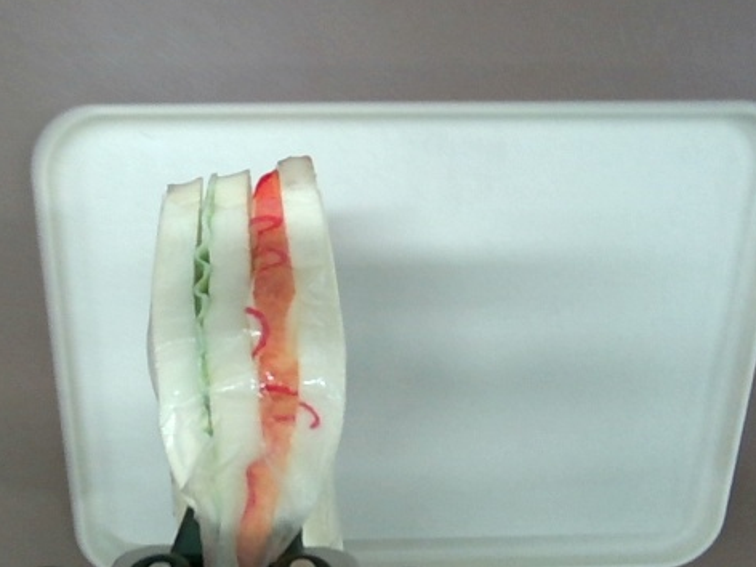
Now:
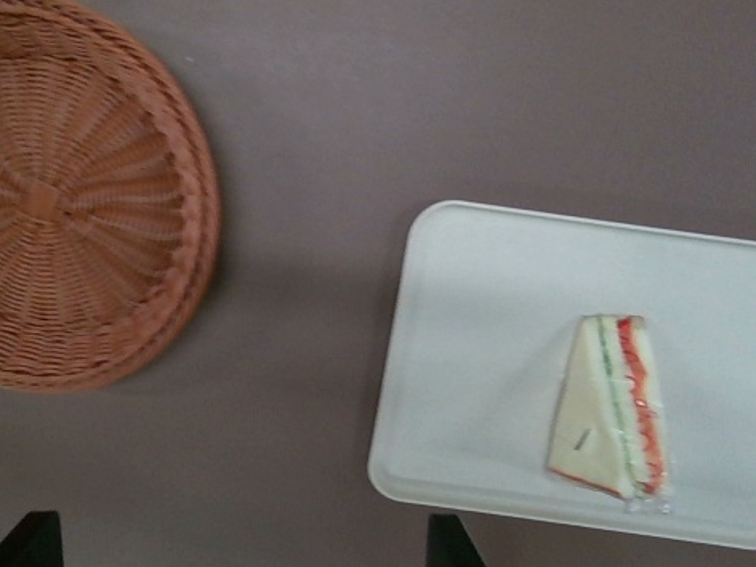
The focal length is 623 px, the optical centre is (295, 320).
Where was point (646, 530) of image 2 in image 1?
[515, 563]
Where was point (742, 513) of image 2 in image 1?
[645, 516]
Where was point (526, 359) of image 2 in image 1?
hidden
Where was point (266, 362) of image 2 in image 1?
out of view
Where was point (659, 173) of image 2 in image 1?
[411, 16]
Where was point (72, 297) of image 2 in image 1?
out of view
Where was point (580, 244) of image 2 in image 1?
[315, 149]
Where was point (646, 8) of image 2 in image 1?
out of view
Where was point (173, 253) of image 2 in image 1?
out of view
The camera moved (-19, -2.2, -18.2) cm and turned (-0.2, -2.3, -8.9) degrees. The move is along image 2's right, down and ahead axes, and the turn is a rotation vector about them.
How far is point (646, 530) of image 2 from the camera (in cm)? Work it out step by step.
Same point in image 1: (515, 563)
Lens distortion: small
Without the rotation = (515, 563) rotated by (0.2, 2.3, 8.9) degrees = (502, 597)
Shift in x = 502 - 646 = -144 px
Pixels from centre = 502 - 295 = 207 px
Depth = (focal length * move right - pixels from centre * move ahead) / shift = (623 * (-19) - 207 * (-18.2)) / (-144) = (-11837 - (-3767.4)) / (-144) = -8069.6 / (-144) = 56.0 cm
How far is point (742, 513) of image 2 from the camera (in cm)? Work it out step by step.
Same point in image 1: (645, 516)
Lens distortion: small
Without the rotation = (645, 516) rotated by (0.2, 2.3, 8.9) degrees = (643, 573)
Shift in x = 643 - 742 = -99 px
Pixels from centre = 643 - 295 = 348 px
Depth = (focal length * move right - pixels from centre * move ahead) / shift = (623 * (-19) - 348 * (-18.2)) / (-99) = (-11837 - (-6333.6)) / (-99) = -5503.4 / (-99) = 55.6 cm
